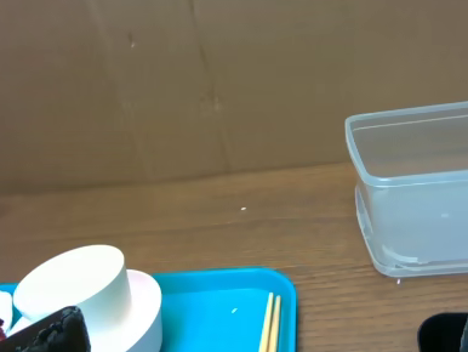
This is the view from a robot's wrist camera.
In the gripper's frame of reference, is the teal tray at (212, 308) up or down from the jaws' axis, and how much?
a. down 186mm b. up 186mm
a.

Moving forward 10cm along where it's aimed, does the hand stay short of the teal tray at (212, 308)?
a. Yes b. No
a.

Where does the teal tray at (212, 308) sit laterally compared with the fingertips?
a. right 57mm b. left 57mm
b.

